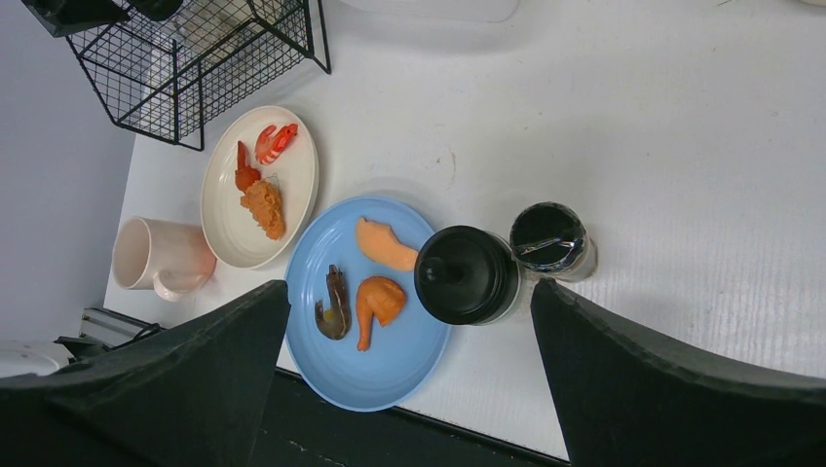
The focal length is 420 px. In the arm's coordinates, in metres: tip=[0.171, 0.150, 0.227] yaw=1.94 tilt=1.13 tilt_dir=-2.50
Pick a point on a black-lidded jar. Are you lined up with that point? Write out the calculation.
Black-lidded jar: pixel (466, 272)
Going straight down, the gripper lands at: (516, 296)
Offset right in the image ≈ -0.024 m
Offset up in the image ≈ 0.013 m
Image right, in the arm's axes = (cos(yaw), sin(yaw)) = (cos(1.94), sin(1.94)) = (-0.361, 0.933)
Image up, in the arm's axes = (-sin(yaw), cos(yaw)) = (-0.933, -0.361)
Move = offset right · image right + offset up · image up = -0.024 · (-0.361, 0.933) + 0.013 · (-0.933, -0.361) = (-0.003, -0.027) m
Goal = tip + move = (0.171, 0.150) + (-0.003, -0.027) = (0.168, 0.123) m
Length of the move = √((-0.003)² + (-0.027)²) = 0.027 m
Lined up (within 0.02 m)? 0.027 ≥ 0.02, so no
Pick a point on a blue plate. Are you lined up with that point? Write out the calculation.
Blue plate: pixel (368, 379)
Going straight down, the gripper lands at: (516, 296)
Offset right in the image ≈ -0.173 m
Offset up in the image ≈ -0.073 m
Image right, in the arm's axes = (cos(yaw), sin(yaw)) = (cos(1.94), sin(1.94)) = (-0.361, 0.933)
Image up, in the arm's axes = (-sin(yaw), cos(yaw)) = (-0.933, -0.361)
Move = offset right · image right + offset up · image up = -0.173 · (-0.361, 0.933) + (-0.073) · (-0.933, -0.361) = (0.131, -0.135) m
Goal = tip + move = (0.171, 0.150) + (0.131, -0.135) = (0.302, 0.015) m
Length of the move = √(0.131² + (-0.135)²) = 0.188 m
Lined up (within 0.02 m)? 0.188 ≥ 0.02, so no
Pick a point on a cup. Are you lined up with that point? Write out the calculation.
Cup: pixel (162, 255)
Going straight down, the gripper lands at: (516, 296)
Offset right in the image ≈ -0.421 m
Offset up in the image ≈ 0.057 m
Image right, in the arm's axes = (cos(yaw), sin(yaw)) = (cos(1.94), sin(1.94)) = (-0.361, 0.933)
Image up, in the arm's axes = (-sin(yaw), cos(yaw)) = (-0.933, -0.361)
Move = offset right · image right + offset up · image up = -0.421 · (-0.361, 0.933) + 0.057 · (-0.933, -0.361) = (0.099, -0.413) m
Goal = tip + move = (0.171, 0.150) + (0.099, -0.413) = (0.270, -0.263) m
Length of the move = √(0.099² + (-0.413)²) = 0.425 m
Lined up (within 0.02 m)? 0.425 ≥ 0.02, so no
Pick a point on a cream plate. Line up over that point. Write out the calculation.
Cream plate: pixel (242, 247)
Going straight down, the gripper lands at: (516, 296)
Offset right in the image ≈ -0.368 m
Offset up in the image ≈ 0.071 m
Image right, in the arm's axes = (cos(yaw), sin(yaw)) = (cos(1.94), sin(1.94)) = (-0.361, 0.933)
Image up, in the arm's axes = (-sin(yaw), cos(yaw)) = (-0.933, -0.361)
Move = offset right · image right + offset up · image up = -0.368 · (-0.361, 0.933) + 0.071 · (-0.933, -0.361) = (0.067, -0.369) m
Goal = tip + move = (0.171, 0.150) + (0.067, -0.369) = (0.238, -0.219) m
Length of the move = √(0.067² + (-0.369)²) = 0.375 m
Lined up already (within 0.02 m)? 0.375 ≥ 0.02, so no
